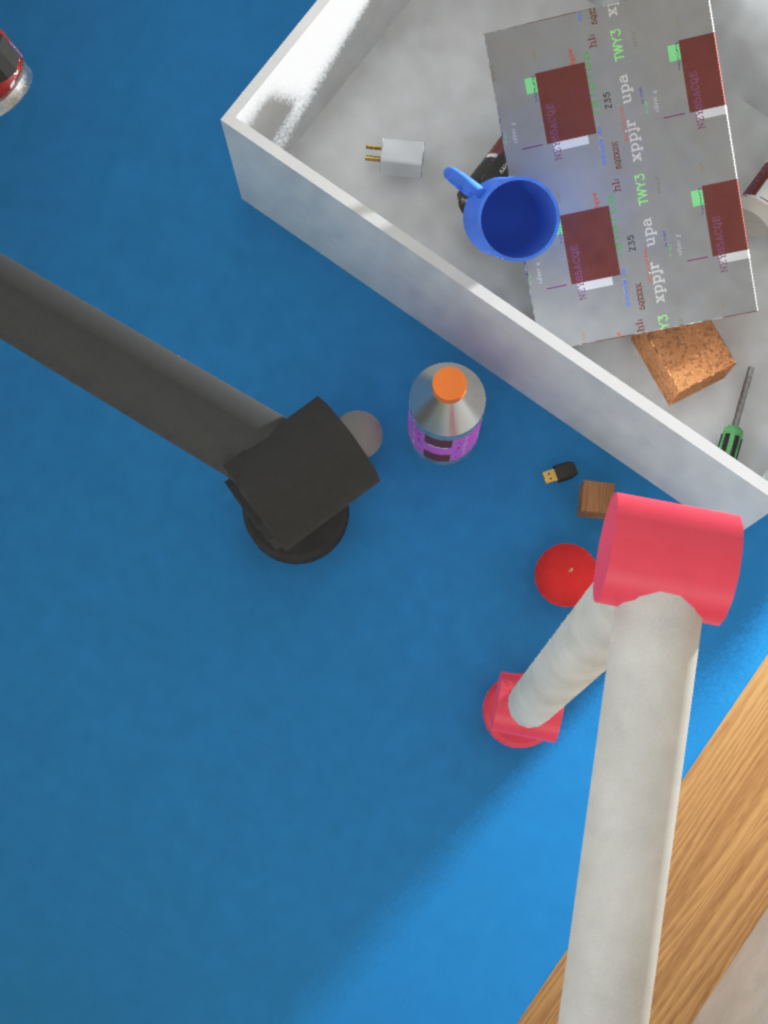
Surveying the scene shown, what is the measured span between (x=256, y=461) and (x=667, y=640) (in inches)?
16.03

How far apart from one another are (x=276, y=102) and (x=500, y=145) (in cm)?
22.2

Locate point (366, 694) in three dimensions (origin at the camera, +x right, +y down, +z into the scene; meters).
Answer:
(-0.017, 0.174, 1.275)

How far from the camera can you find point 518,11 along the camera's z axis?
1.41 metres

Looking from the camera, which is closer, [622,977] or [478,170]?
[622,977]

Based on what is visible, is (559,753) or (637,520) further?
(559,753)

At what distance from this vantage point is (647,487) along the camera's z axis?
131.1 centimetres

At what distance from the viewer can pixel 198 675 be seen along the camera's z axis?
50.38 inches

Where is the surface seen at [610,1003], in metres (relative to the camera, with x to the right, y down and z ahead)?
(0.099, 0.214, 0.583)

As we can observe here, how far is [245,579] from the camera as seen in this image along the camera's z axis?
4.254ft

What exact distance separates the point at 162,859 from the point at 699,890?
90.1 centimetres

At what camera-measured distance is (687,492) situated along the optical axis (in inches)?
49.84

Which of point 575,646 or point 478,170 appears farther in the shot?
point 478,170

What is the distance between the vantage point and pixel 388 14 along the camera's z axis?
1.38 metres

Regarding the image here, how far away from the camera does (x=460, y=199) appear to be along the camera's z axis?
131.5 centimetres

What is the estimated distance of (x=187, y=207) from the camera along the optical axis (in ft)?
4.49

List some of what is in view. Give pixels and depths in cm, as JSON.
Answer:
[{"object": "box", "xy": [684, 358], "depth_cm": 127.9}, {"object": "charger", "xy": [399, 157], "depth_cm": 133.8}]

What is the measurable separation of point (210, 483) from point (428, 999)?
52.7 cm
